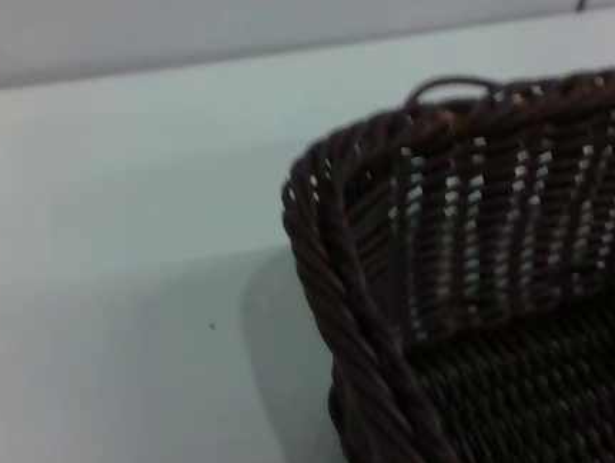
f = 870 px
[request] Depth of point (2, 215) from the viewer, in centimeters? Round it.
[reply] 39 centimeters
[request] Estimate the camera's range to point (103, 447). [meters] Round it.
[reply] 0.31 meters
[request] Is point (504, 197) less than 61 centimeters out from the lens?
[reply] Yes
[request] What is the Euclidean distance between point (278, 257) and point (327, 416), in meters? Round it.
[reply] 0.08 meters
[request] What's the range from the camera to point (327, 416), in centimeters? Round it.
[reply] 33 centimeters
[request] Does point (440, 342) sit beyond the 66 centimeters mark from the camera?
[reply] No
